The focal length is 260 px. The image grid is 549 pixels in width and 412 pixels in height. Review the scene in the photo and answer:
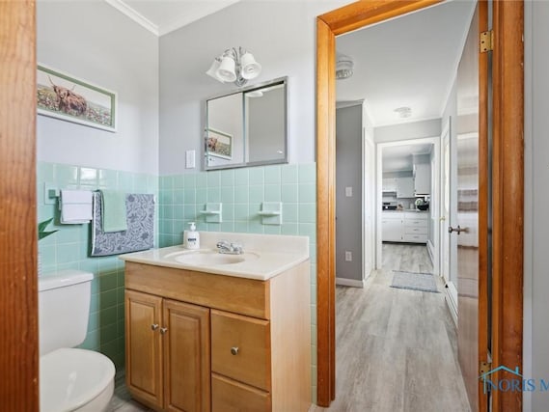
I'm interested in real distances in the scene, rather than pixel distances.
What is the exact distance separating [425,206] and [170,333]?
7388 mm

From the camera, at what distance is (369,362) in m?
1.82

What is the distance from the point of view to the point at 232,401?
3.64 ft

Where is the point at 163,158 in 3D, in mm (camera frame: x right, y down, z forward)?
(-849, -363, 2016)

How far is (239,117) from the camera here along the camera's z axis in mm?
1696

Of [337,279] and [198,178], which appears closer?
[198,178]

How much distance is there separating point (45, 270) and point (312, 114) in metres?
1.66

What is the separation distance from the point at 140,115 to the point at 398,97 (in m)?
2.98

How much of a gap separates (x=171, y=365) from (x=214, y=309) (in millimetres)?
423

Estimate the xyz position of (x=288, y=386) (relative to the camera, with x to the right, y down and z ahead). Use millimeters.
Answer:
(66, 807, 1172)

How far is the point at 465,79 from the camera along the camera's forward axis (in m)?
1.51

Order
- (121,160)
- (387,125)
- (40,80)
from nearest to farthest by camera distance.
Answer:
(40,80), (121,160), (387,125)

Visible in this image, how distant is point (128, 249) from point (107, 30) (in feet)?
4.68

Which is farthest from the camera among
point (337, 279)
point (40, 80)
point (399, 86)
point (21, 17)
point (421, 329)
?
point (337, 279)

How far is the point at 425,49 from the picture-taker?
227 cm

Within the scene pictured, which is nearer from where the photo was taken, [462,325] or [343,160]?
[462,325]

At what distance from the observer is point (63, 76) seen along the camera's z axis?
1.48m

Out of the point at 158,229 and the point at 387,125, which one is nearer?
the point at 158,229

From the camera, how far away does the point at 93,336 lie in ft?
5.30

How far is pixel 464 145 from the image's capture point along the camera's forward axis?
1.56 m

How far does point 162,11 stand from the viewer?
72.0 inches

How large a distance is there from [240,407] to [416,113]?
4143 mm

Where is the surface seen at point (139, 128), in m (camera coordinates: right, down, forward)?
(-0.98, -0.56, 1.91)
